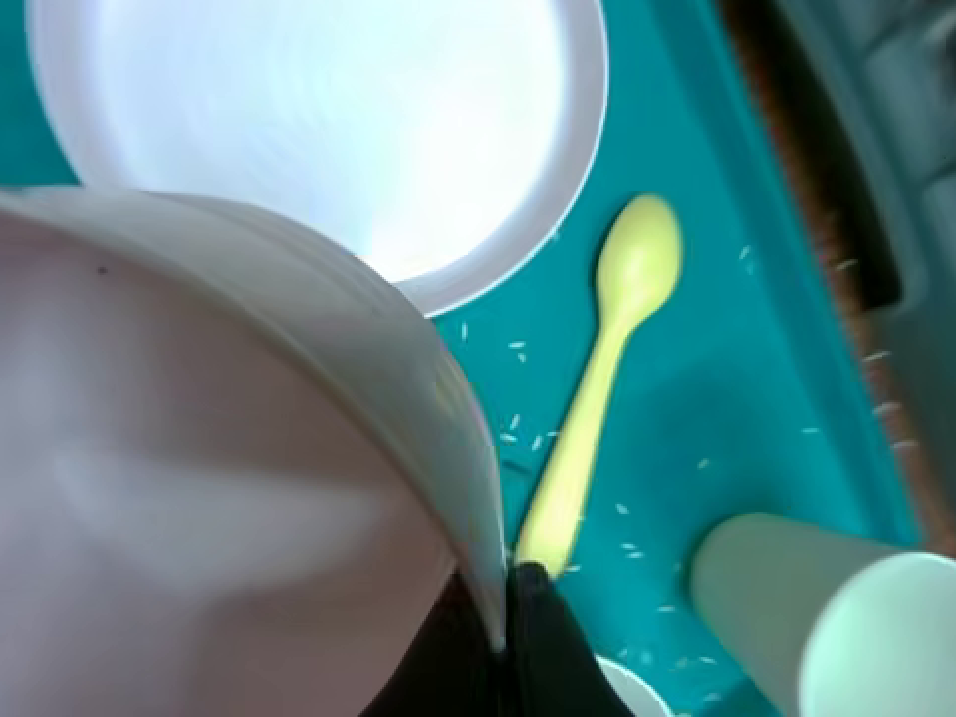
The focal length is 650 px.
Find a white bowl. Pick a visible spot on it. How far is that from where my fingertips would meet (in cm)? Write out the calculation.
Where the fingertips would meet: pixel (496, 589), depth ≈ 9.5 cm
White bowl: pixel (383, 118), depth ≈ 23.2 cm
Ahead = object depth - fingertip depth = 23.2 - 9.5 = 13.7 cm
Right of the fingertips ≈ -4.2 cm
Down from the fingertips ≈ -12.1 cm
Total distance = √(ahead² + right² + down²) = √(13.7² + (-4.2)² + (-12.1)²) = 18.8 cm
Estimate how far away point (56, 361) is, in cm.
11.6
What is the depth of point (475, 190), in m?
0.240
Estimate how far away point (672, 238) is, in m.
0.259
